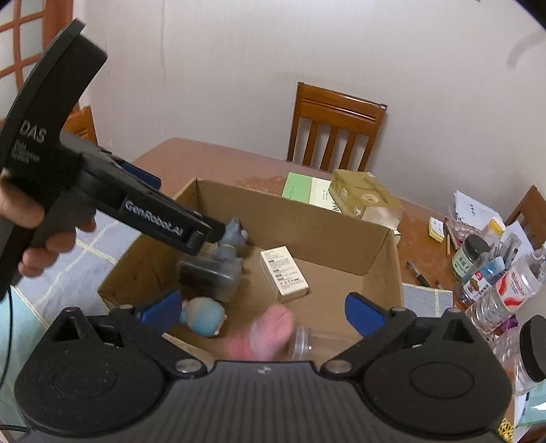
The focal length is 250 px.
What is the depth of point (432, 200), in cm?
105.8
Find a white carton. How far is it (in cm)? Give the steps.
Location: (283, 276)
Edges: (269, 249), (297, 297)
Apparent span = √((297 − 269)² + (297 − 249)²) = 56 px
Actual span ≈ 8.2 cm
Distance from the camera = focal length × actual span / apparent span = 250 × 8.2 / 56 = 36.6 cm
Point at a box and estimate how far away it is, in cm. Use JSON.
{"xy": [386, 259], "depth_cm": 30.4}
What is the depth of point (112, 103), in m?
1.31
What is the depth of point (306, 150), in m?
1.08
